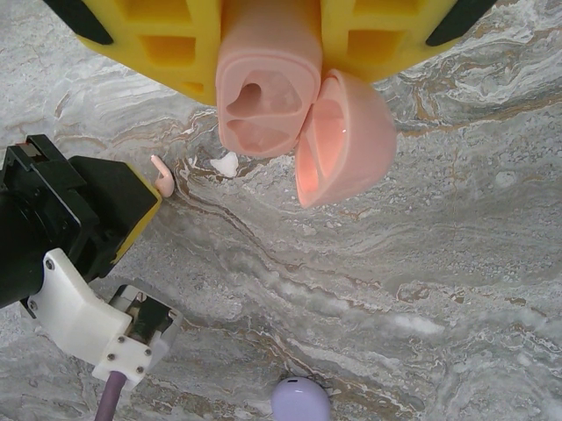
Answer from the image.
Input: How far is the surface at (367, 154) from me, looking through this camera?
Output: around 6.4 centimetres
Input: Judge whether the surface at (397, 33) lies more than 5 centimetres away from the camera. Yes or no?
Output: yes
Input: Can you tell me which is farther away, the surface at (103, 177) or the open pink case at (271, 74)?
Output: the surface at (103, 177)
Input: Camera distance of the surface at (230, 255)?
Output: around 27.3 centimetres
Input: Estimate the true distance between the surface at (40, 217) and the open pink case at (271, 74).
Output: around 16.2 centimetres
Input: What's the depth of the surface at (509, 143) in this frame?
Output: around 19.8 centimetres
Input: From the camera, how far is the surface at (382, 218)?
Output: around 23.1 centimetres
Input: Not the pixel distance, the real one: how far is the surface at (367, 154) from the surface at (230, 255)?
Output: around 22.1 centimetres
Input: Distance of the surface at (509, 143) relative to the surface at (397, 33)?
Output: around 17.5 centimetres
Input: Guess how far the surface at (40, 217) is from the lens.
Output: around 17.2 centimetres
